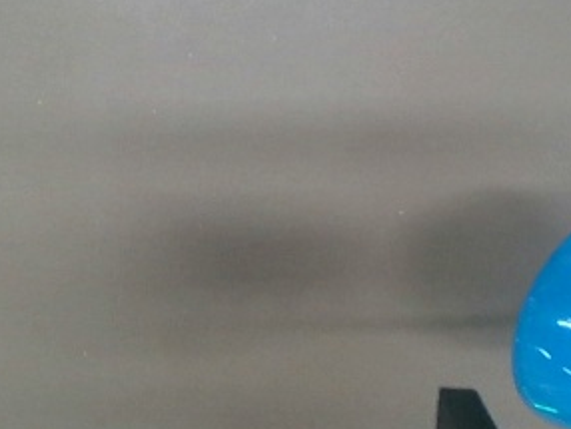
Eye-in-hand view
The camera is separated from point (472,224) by 566mm.
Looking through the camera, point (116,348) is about 587mm away.
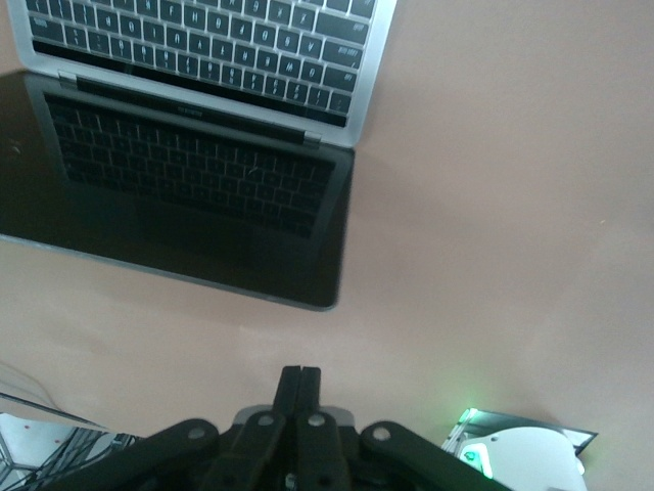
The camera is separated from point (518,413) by 554mm.
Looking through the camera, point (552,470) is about 511mm away.
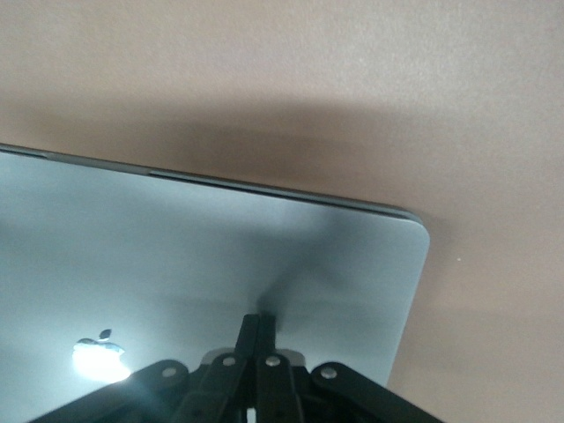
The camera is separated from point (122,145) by 162mm.
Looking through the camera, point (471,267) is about 159mm away.
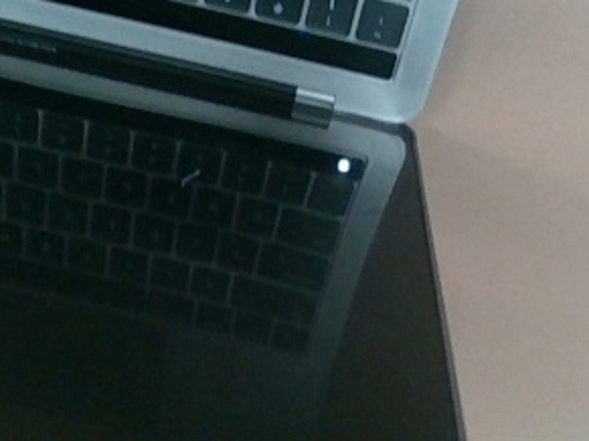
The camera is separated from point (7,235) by 210mm.
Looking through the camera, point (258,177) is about 259mm away.
